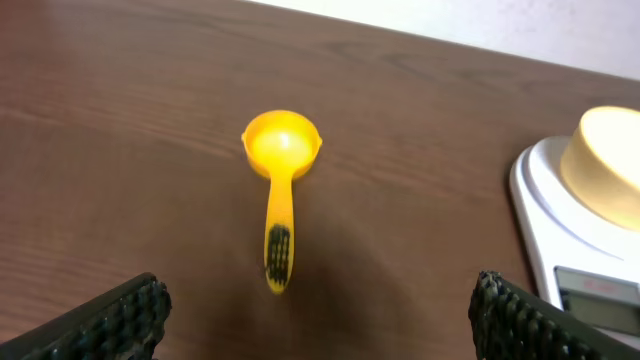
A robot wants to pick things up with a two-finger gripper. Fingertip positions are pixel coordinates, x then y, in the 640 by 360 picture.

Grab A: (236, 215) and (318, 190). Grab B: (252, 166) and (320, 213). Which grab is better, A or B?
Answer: A

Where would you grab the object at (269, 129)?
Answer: [[254, 199], [307, 193]]

